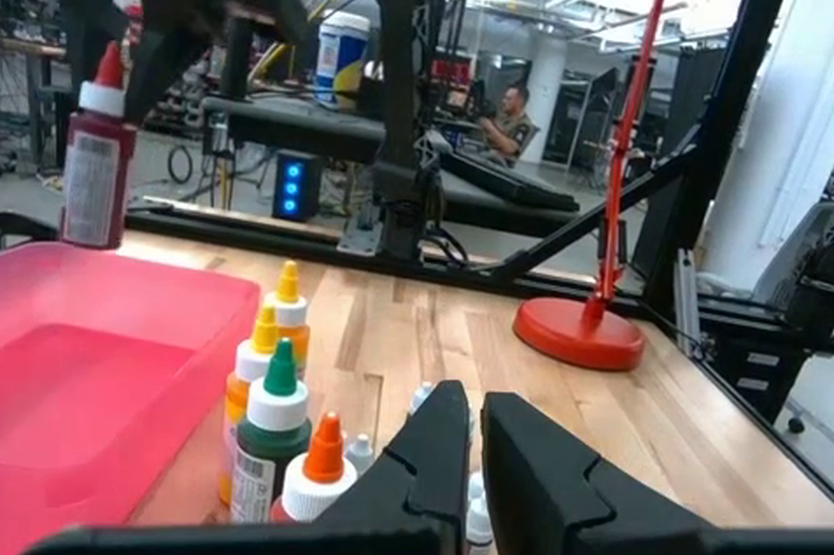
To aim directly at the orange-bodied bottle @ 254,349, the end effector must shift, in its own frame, down.
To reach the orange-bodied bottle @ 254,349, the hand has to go left.
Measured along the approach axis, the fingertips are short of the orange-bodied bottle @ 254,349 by 17 cm.
